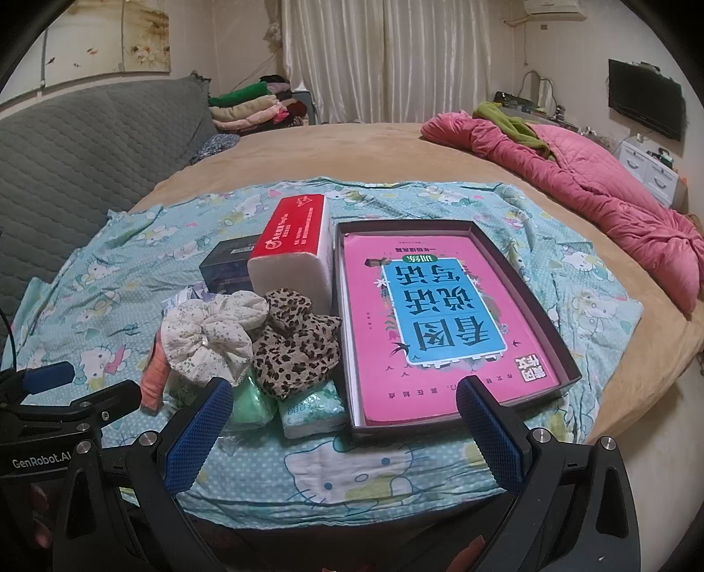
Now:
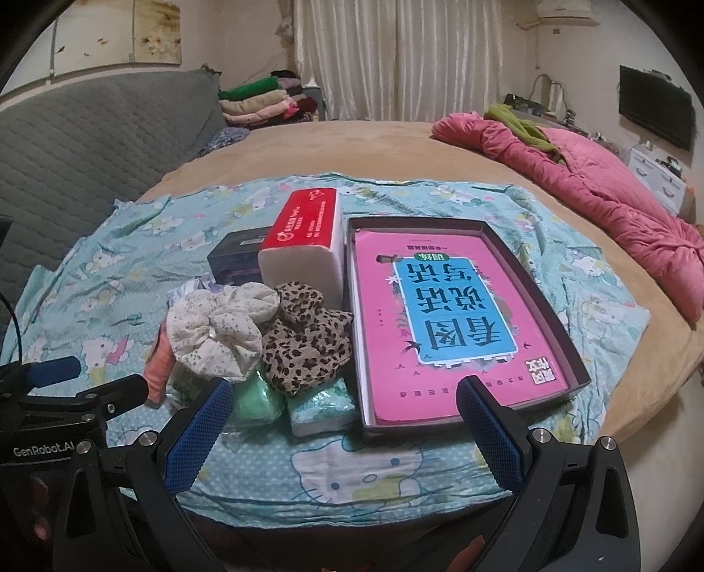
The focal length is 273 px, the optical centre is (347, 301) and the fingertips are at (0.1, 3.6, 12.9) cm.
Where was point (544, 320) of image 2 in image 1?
[533, 317]
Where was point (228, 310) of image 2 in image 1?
[219, 319]
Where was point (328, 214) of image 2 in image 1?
[315, 221]
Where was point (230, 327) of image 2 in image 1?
[221, 335]
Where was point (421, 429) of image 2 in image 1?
[410, 429]
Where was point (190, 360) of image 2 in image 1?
[184, 368]
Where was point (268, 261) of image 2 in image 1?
[257, 269]
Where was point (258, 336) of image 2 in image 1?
[248, 343]
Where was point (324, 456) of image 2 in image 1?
[317, 458]
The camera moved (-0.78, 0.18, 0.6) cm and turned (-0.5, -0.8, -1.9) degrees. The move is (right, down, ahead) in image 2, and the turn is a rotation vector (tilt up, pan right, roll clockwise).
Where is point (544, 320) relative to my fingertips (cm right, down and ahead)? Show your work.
Match in image 1: (533, 317)
Lens distortion: too large to triangulate
Estimated depth ~ 25.7 cm
Right of the camera ~ 23.0 cm
Down from the camera ~ 2.2 cm
From the fingertips = (right, down, depth) - fingertips = (23.0, 2.2, 25.7) - (0.1, 3.6, 12.9) = (22.9, -1.4, 12.8) cm
Between the fingers? no
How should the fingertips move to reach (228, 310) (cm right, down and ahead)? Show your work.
Match in image 1: (219, 319)
Lens distortion: small
With the camera's turn undone = (219, 319) rotated by (0.5, 0.8, 1.9) degrees = (223, 312)
Parallax in x = 223 - 228 = -5 px, too small to triangulate
Estimated depth ~ 19.1 cm
Right of the camera ~ -8.9 cm
Down from the camera ~ 0.7 cm
From the fingertips = (right, down, depth) - fingertips = (-8.9, 0.7, 19.1) - (0.1, 3.6, 12.9) = (-9.0, -2.9, 6.2) cm
Between the fingers? no
